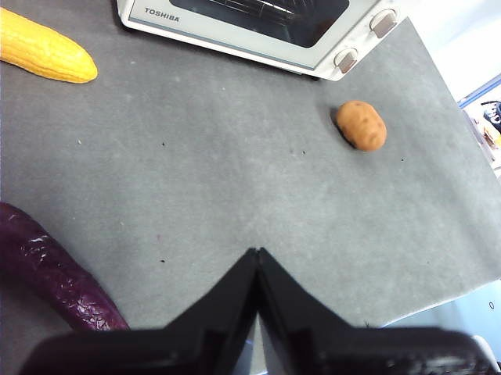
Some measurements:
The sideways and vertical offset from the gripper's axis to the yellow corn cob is 20.9 cm to the left and 7.9 cm up.
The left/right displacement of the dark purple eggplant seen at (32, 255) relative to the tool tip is 15.8 cm to the left.
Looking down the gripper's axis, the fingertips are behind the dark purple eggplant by 11.4 cm.
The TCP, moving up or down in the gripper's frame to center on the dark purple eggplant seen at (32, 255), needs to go 6.2 cm down.
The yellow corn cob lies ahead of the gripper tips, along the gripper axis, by 25.1 cm.
